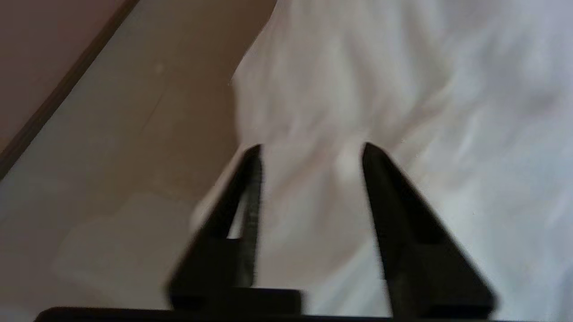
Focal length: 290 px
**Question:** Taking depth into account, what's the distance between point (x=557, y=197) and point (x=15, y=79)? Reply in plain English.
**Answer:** Around 1090 mm.

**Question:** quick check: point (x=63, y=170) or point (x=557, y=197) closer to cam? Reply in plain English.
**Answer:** That's point (x=557, y=197).

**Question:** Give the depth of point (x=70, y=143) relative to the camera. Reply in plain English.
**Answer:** 826 mm or so.

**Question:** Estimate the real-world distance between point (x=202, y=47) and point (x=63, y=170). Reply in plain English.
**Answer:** That's roughly 592 mm.

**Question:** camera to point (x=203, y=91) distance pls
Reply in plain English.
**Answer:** Around 971 mm.

